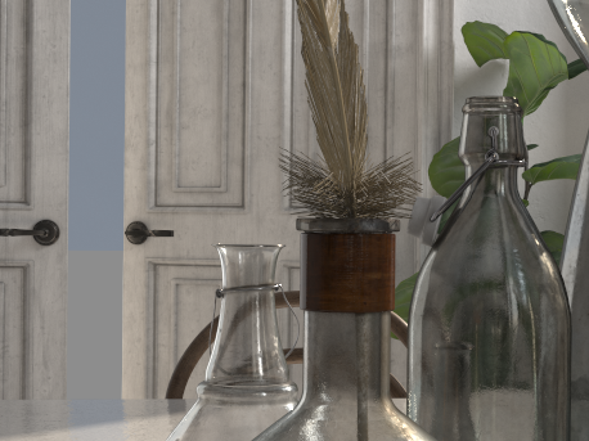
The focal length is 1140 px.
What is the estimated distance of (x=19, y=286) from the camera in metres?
3.57

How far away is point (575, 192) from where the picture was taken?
69 cm

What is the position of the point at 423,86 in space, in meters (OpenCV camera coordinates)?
(0.40, -0.42, 3.55)

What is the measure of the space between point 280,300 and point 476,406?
3.71 ft

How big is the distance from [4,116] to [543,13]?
170 centimetres

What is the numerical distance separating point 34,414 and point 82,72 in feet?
144

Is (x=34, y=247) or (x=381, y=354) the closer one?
(x=381, y=354)

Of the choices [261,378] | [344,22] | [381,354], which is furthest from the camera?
[261,378]

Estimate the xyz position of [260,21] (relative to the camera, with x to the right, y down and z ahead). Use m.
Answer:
(-0.11, -0.65, 3.77)

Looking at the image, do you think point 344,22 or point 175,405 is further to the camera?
point 175,405

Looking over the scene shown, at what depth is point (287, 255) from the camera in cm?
373

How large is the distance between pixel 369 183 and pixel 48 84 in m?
3.25

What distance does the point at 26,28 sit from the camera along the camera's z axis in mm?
3568

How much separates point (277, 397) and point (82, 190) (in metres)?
44.7

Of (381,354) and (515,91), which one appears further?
(515,91)

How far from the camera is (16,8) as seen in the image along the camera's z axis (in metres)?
3.57

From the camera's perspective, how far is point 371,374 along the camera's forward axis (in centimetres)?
41

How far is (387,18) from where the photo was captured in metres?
3.63

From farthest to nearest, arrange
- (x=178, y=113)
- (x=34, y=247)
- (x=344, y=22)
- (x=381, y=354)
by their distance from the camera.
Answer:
(x=178, y=113), (x=34, y=247), (x=344, y=22), (x=381, y=354)

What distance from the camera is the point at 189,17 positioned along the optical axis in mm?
3890

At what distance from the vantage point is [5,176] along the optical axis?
356 centimetres

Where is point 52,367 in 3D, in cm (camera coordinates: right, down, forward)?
(-74, 45, 355)

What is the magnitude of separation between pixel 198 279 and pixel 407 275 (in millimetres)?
734
